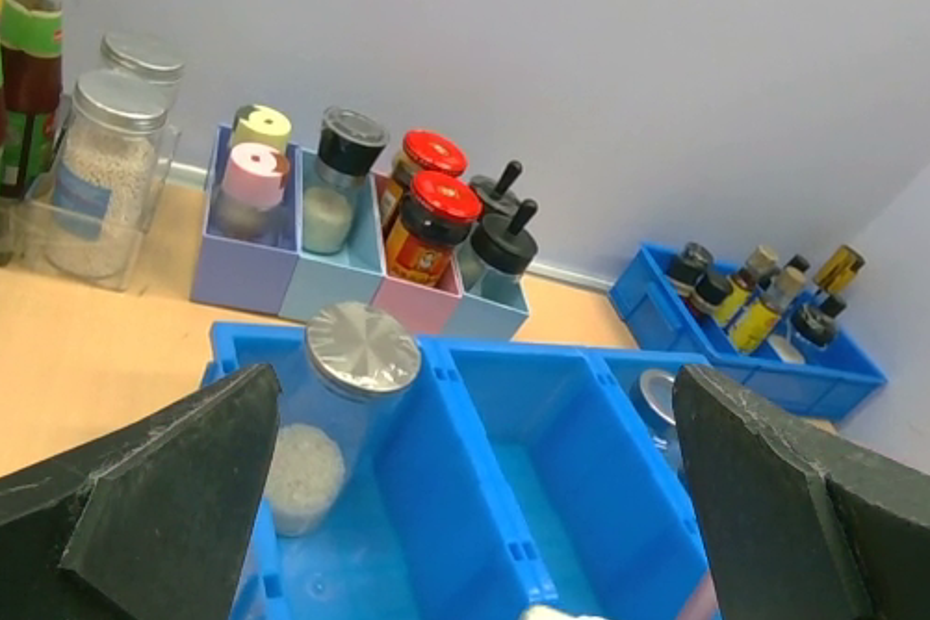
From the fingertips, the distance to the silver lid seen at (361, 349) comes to 0.266 meters.
